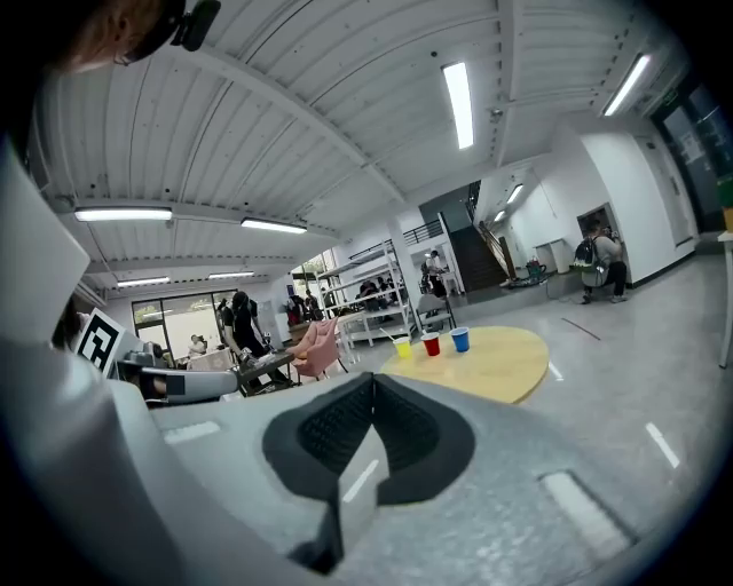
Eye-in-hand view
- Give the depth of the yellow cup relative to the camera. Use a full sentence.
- The estimated depth of the yellow cup from the camera is 0.73 metres.
